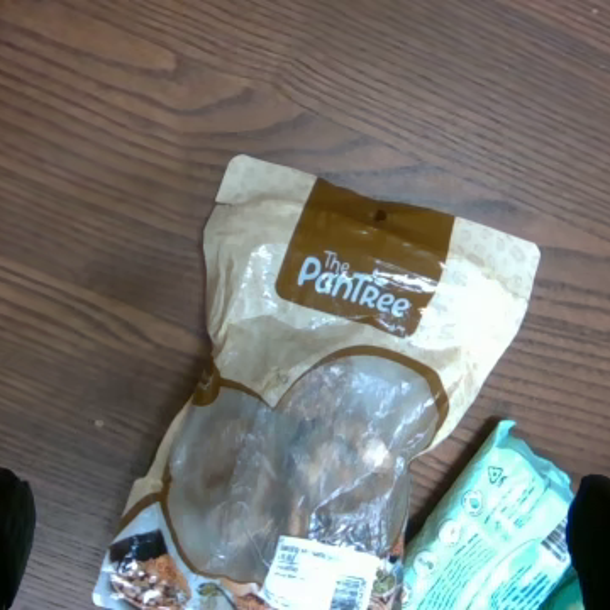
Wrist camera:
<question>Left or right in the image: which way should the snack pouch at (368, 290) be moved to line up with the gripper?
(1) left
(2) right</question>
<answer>(1) left</answer>
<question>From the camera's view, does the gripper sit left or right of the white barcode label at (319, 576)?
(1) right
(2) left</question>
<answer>(2) left</answer>
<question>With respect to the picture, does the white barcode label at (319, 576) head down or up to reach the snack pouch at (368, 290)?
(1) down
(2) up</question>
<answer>(2) up</answer>
